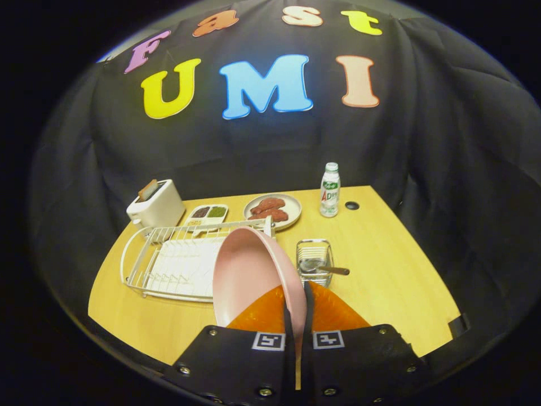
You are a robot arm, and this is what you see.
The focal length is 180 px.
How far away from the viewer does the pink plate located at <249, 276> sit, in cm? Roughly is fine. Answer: Estimated at 21 cm.
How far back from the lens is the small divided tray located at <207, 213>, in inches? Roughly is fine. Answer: I'd estimate 27 in.
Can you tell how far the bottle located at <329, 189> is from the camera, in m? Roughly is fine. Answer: Looks like 0.52 m.
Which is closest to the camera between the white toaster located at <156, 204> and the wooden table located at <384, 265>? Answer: I'd say the wooden table.
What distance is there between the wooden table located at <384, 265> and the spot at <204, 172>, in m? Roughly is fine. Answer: Looks like 0.78 m.
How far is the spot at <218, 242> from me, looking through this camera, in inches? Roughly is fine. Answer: About 21 in.
